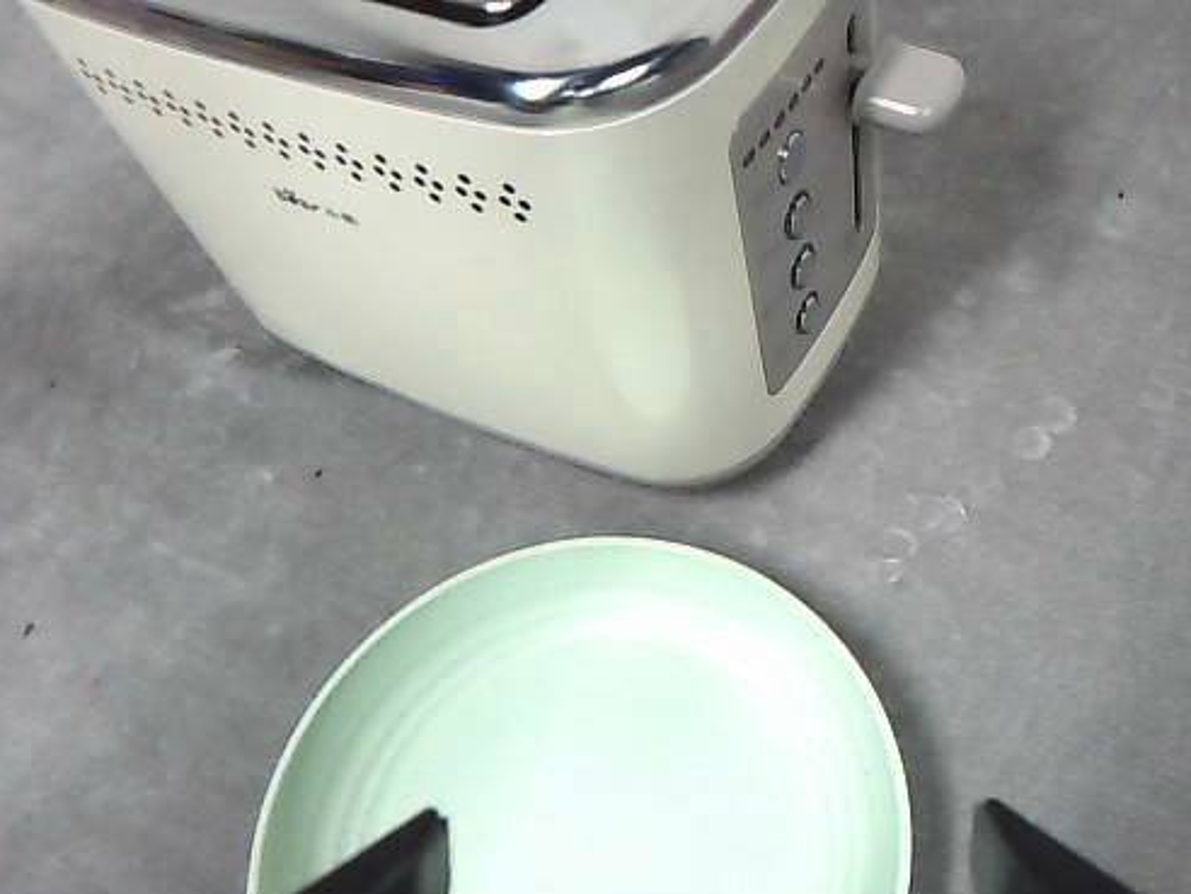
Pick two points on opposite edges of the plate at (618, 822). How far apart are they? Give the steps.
Actual size ≈ 19.9 cm
Edge pixels: (252, 850), (911, 850)
Apparent size = 911 − 252 = 659 px
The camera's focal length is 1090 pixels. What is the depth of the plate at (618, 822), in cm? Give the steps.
Depth = focal length × actual size / apparent size = 1090 × 19.9 / 659 = 32.9 cm
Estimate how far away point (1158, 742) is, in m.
0.34
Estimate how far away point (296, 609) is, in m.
0.41
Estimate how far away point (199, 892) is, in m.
0.36
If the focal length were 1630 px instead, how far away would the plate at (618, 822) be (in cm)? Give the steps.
Depth = focal length × actual size / apparent size = 1630 × 19.9 / 659 = 49.2 cm
